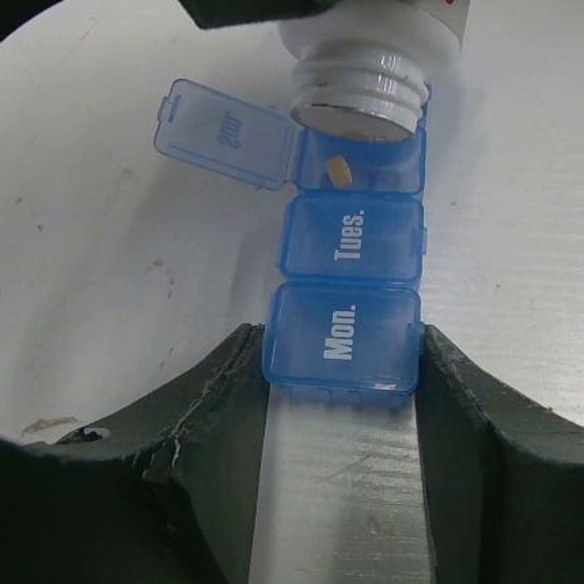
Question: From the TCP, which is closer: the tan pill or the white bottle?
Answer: the tan pill

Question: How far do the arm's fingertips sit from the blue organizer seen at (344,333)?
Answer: 17 mm

